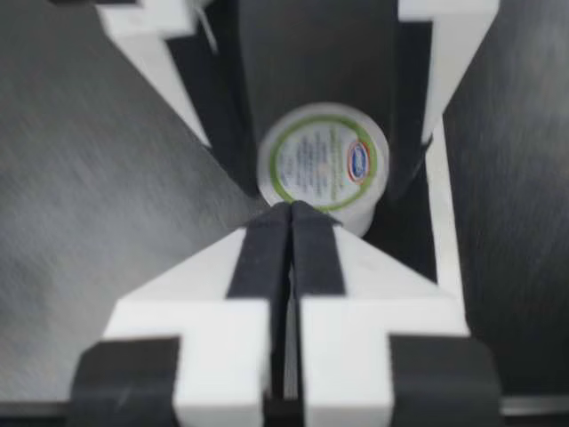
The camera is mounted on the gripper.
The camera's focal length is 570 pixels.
[INFO] the spot at [307, 78] range from camera: 281 mm
[INFO] the spot at [556, 316] compared to the spot at [522, 98], nearer: The spot at [556, 316]
[INFO] distance camera to the spot at [383, 245]: 243 mm
[INFO] the spot at [307, 78] ↔ the spot at [522, 98] distance: 101 mm
[INFO] additional distance the spot at [66, 230] beyond the spot at [236, 163]: 108 mm
[INFO] the spot at [500, 107] distance from viewpoint: 256 mm
[INFO] line length the spot at [383, 245] to the spot at [66, 230]: 152 mm
